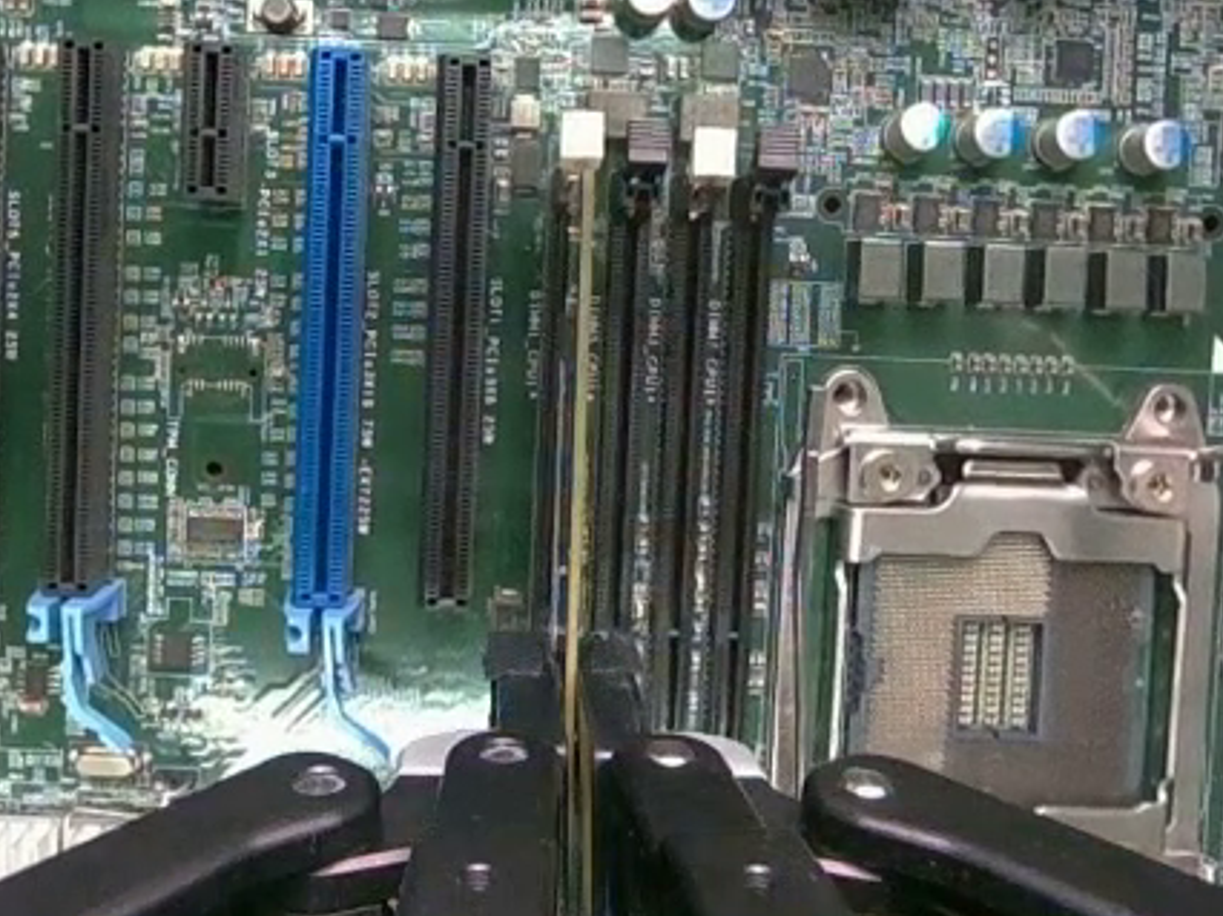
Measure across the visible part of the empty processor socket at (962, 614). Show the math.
Actual span: about 7.3 cm
Endpoints: (800, 606), (1216, 629)
Span in pixels = sqrt((1216 - 800)^2 + (629 - 606)^2) = 417 px
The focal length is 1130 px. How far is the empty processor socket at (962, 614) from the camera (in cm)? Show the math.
Distance = focal length * actual span / span in pixels = 1130 * 7.3 / 417 = 19.8 cm
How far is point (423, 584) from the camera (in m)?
0.18
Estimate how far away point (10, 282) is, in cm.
18.9
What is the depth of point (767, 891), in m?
0.08
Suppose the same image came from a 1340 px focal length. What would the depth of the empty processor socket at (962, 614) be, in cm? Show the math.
Distance = focal length * actual span / span in pixels = 1340 * 7.3 / 417 = 23.5 cm
